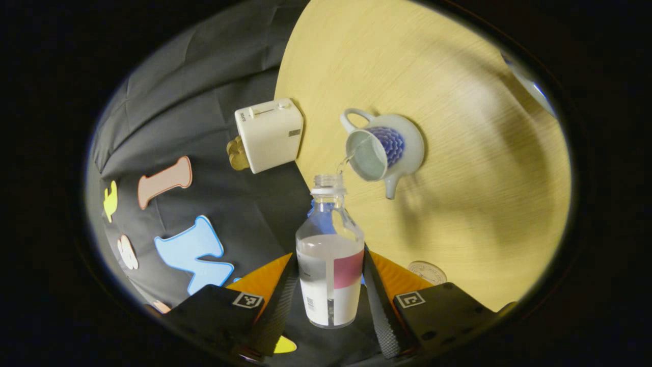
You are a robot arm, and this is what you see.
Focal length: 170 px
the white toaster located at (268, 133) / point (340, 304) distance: 15.8 inches.
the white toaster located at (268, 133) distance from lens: 14.4 inches.
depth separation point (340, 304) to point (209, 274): 9.2 inches.
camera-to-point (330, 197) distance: 5.2 inches.
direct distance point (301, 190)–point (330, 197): 17.8 inches.
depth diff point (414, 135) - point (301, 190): -16.3 inches.
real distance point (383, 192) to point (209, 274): 22.5 inches.
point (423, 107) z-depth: 5.8 inches.
